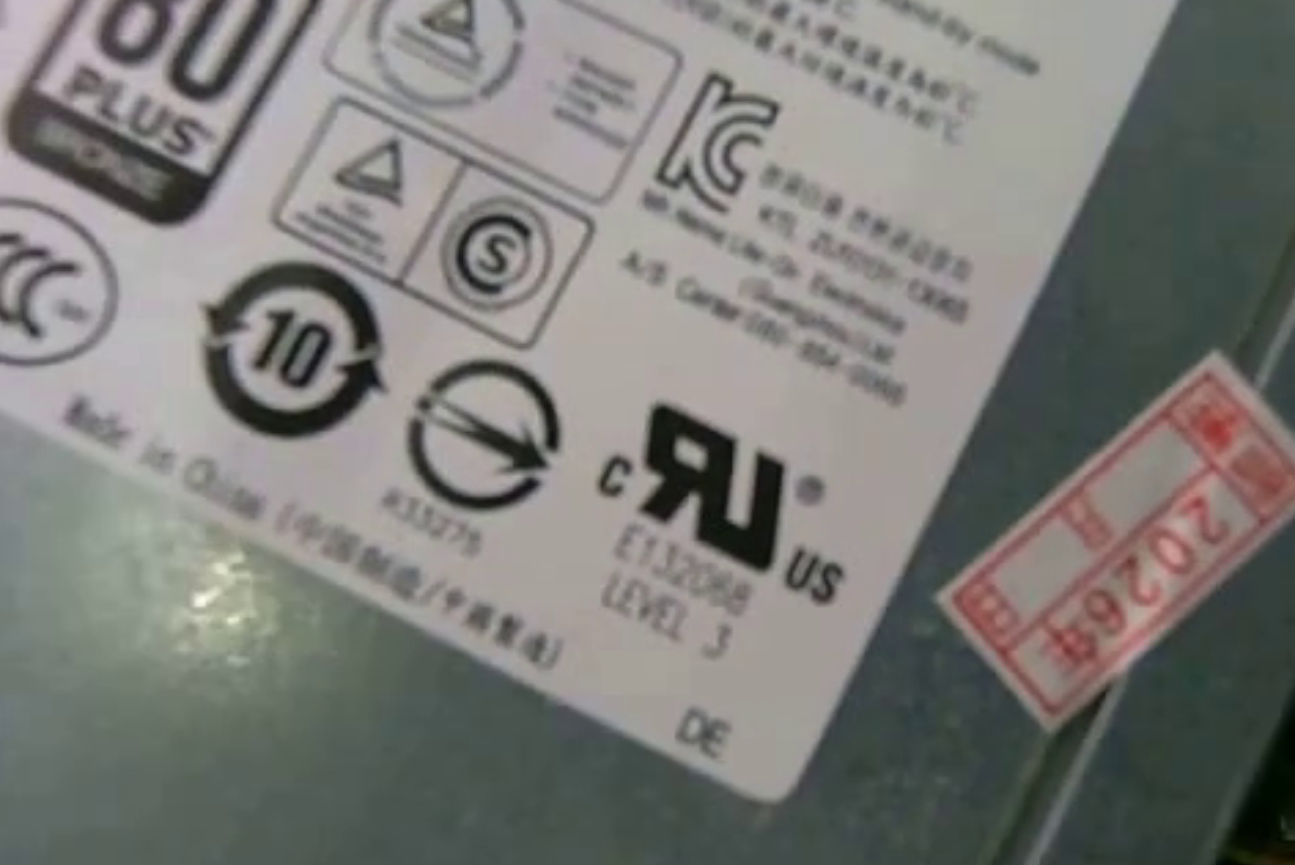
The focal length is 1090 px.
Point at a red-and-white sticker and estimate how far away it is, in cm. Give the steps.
Pixel: (1134, 542)
Edges: (994, 666), (1274, 415)
Span in the image = sqrt((1274 - 994)**2 + (666 - 415)**2) = 376 px
Actual span ~ 1.5 cm
Depth = focal length * actual span / span in the image = 1090 * 1.5 / 376 = 4.3 cm
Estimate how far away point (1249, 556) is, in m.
0.043
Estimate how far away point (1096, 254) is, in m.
0.044
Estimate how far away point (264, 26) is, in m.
0.043
